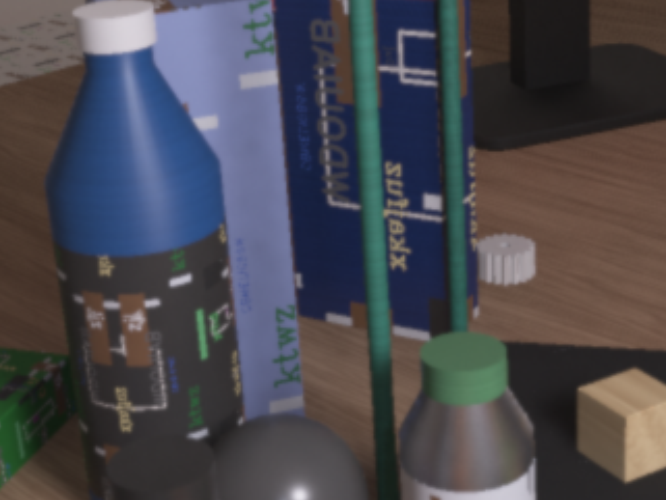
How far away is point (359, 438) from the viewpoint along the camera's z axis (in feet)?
2.18

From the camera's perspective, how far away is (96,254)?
1.804ft

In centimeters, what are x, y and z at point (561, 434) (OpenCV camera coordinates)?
(9.9, 8.0, 64.2)

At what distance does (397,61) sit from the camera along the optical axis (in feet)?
2.28

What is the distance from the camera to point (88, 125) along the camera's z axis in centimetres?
54.5

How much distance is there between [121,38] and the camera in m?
0.54

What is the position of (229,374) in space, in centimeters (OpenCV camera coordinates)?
(-4.2, 5.0, 59.0)

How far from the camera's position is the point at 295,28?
28.25 inches

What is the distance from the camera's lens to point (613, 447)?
60.5cm

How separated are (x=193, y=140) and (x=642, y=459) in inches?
8.85

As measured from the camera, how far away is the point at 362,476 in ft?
1.81

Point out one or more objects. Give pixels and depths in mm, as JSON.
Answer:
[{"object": "gear", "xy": [505, 258], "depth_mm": 800}]
